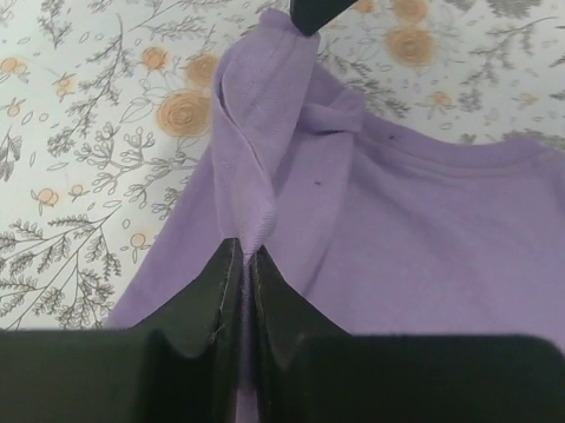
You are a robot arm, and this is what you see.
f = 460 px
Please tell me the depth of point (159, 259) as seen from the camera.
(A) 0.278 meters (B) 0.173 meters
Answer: A
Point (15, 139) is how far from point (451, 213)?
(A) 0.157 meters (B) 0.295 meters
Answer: B
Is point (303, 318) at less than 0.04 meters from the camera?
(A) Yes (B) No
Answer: B
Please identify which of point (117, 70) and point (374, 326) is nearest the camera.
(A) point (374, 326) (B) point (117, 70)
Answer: A
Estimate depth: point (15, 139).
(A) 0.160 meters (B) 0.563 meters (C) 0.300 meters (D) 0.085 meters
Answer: C
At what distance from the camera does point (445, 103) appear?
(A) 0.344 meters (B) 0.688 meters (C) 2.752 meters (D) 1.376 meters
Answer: A
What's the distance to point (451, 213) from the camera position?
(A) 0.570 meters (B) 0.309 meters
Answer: B
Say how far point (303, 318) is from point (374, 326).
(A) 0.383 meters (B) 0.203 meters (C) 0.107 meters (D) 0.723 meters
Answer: B
